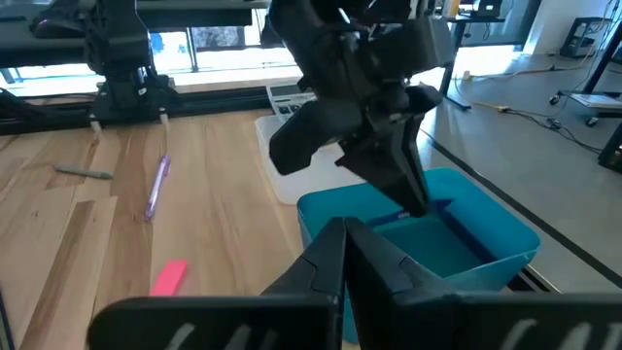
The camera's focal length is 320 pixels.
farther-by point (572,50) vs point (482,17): 2.036 m
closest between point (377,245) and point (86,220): point (377,245)
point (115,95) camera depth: 0.528 m
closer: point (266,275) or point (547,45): point (266,275)
